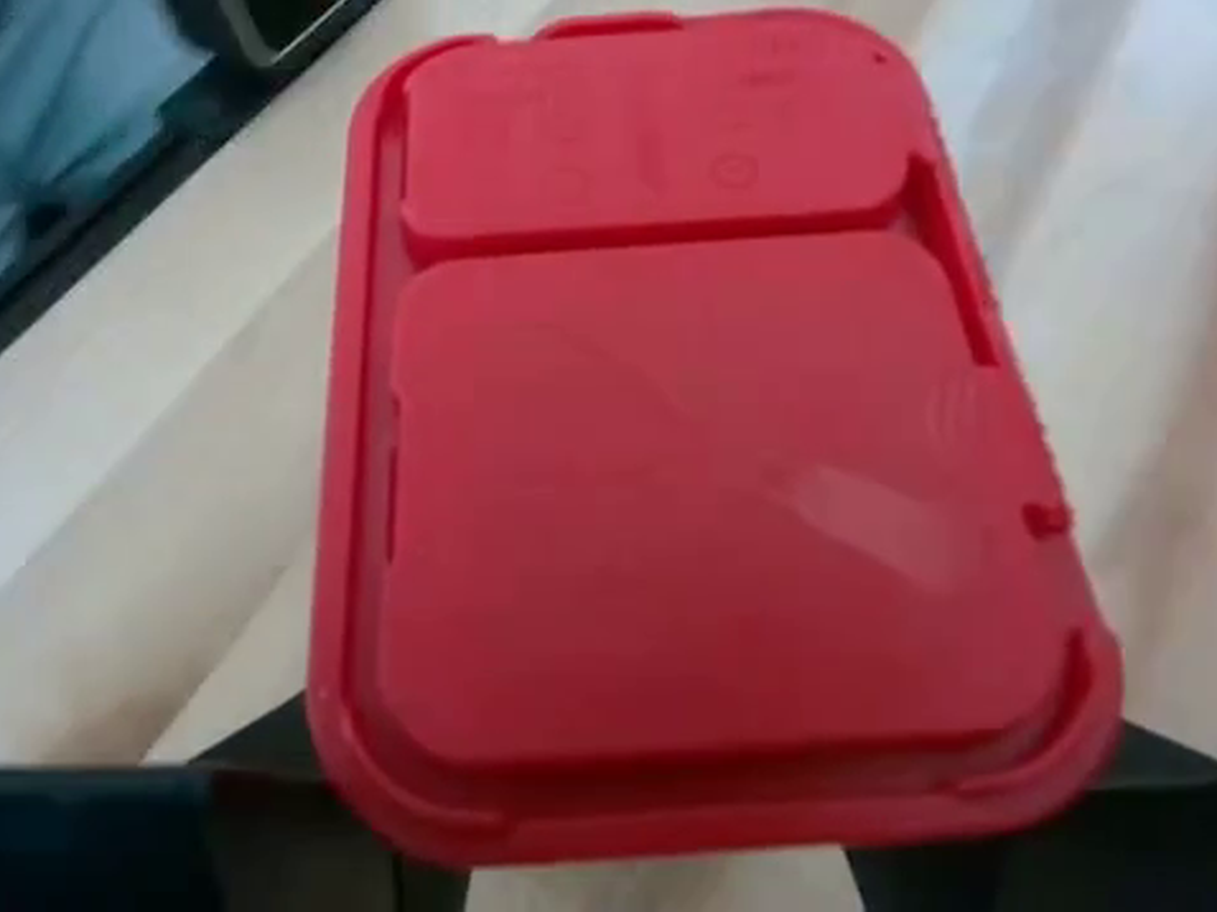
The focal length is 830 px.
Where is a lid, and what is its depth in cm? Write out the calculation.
Pixel: (378, 798)
Endpoints: (323, 453), (1035, 415)
Apparent size = √((1035 - 323)² + (453 - 415)²) = 713 px
Actual size ≈ 4.9 cm
Distance = focal length · actual size / apparent size = 830 · 4.9 / 713 = 5.7 cm
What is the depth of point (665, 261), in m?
0.061
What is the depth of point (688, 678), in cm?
4.9
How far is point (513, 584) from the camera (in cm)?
5.2
